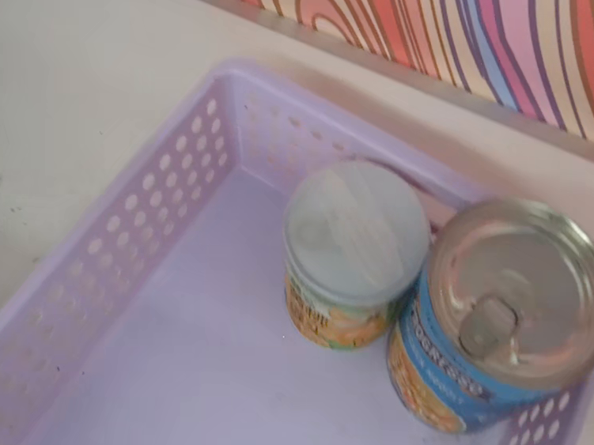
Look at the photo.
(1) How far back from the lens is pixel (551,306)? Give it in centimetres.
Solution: 22.9 centimetres
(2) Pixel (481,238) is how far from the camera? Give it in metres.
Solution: 0.244 metres
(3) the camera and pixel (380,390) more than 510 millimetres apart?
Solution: no
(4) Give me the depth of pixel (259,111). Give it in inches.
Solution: 13.4 inches
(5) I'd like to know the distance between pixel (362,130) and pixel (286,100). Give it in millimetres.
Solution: 48 millimetres
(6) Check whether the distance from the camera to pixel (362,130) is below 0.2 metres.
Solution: no
